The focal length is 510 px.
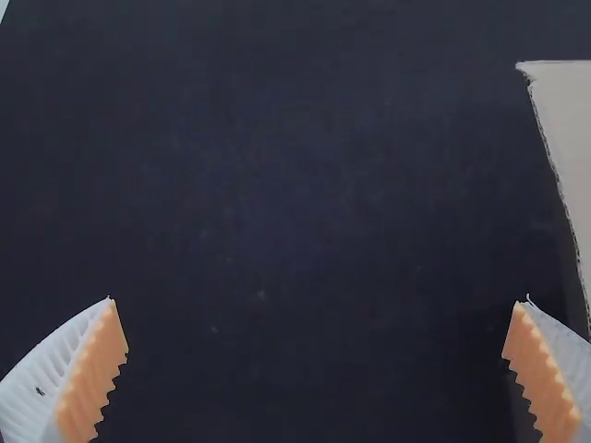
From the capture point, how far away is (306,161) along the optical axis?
0.338 metres

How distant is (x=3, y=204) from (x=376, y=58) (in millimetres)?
331

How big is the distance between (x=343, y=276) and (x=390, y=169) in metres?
0.079

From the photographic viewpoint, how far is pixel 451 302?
0.957 feet

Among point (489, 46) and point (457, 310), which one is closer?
point (457, 310)

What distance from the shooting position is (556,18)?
0.381 metres

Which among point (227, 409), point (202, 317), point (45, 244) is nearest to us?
point (227, 409)

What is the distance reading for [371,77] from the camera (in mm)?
363

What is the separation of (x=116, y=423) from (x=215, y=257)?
0.128 meters

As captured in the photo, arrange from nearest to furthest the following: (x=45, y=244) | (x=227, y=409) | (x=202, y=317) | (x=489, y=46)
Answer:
(x=227, y=409)
(x=202, y=317)
(x=45, y=244)
(x=489, y=46)

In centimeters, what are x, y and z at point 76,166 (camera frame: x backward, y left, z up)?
(-35.6, 19.0, 5.0)

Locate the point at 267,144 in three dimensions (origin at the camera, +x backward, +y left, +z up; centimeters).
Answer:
(-34.6, 3.5, 5.9)

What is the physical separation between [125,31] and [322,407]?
0.370m

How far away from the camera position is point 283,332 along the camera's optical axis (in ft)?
0.963

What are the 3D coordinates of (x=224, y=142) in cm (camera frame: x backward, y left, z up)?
(-35.0, 6.6, 6.2)

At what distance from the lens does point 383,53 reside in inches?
14.65

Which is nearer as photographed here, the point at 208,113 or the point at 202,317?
the point at 202,317

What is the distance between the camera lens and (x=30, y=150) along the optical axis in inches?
14.57

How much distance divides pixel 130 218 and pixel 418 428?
0.764 ft

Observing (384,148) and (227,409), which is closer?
(227,409)

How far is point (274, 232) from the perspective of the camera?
0.319 m

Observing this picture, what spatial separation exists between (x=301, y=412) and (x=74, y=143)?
0.896 ft

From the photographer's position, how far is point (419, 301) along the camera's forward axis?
0.294 metres
